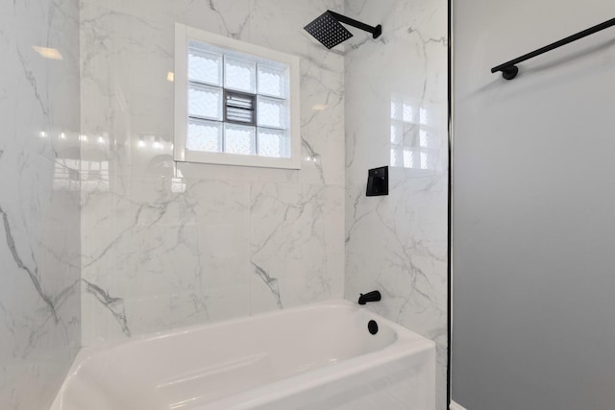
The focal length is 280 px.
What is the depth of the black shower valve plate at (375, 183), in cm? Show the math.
Opposite edges: (377, 167), (377, 196)
Real span ≈ 17.5 cm
Span in pixels = 196 − 167 = 29 px
Depth = focal length × real span / span in pixels = 280 × 17.5 / 29 = 169.0 cm
